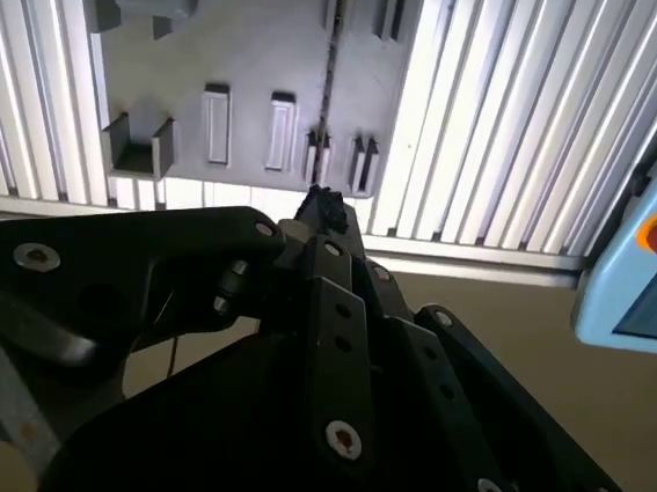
depth of the pendant located at (x=645, y=273)	384 millimeters
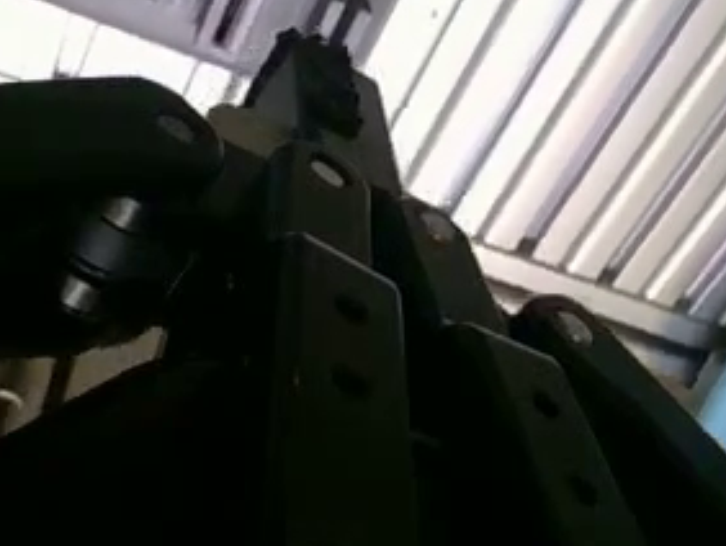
depth of the spot at (x=93, y=240)	102 millimeters
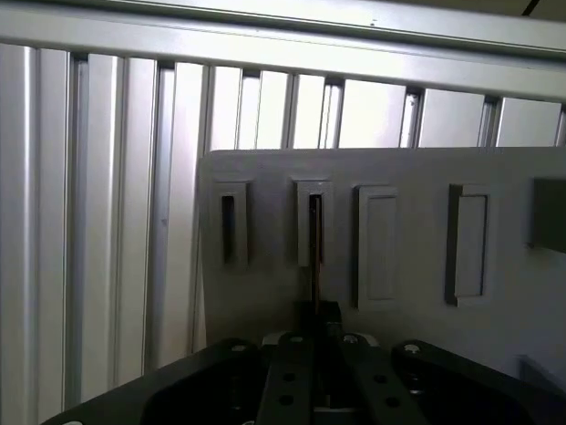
depth of the grey plate located at (x=405, y=176)	167 millimeters
